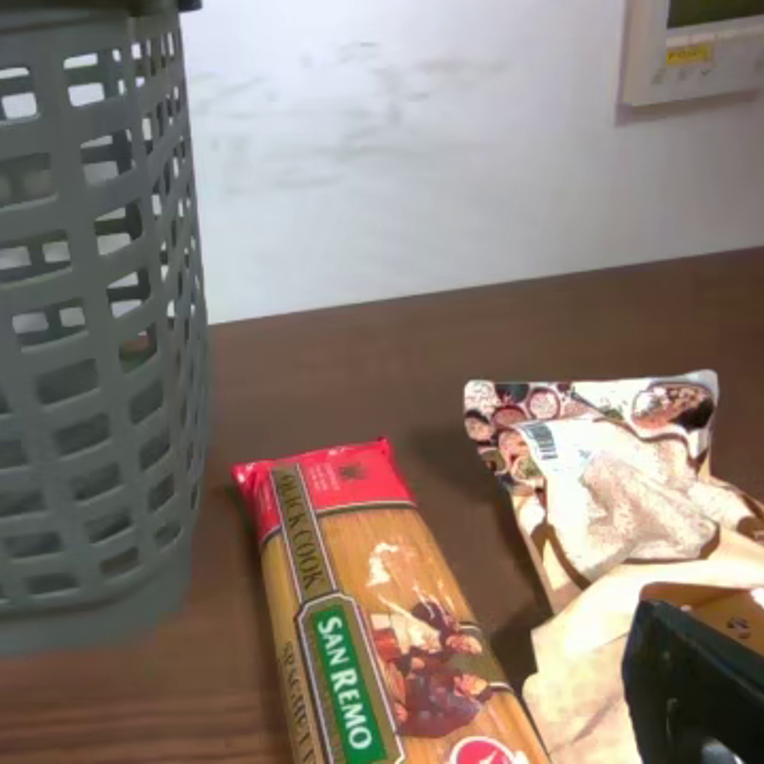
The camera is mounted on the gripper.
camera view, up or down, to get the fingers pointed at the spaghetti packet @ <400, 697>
down

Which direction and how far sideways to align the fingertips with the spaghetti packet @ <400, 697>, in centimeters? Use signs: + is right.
3.9

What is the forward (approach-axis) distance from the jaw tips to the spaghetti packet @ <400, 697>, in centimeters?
10.0

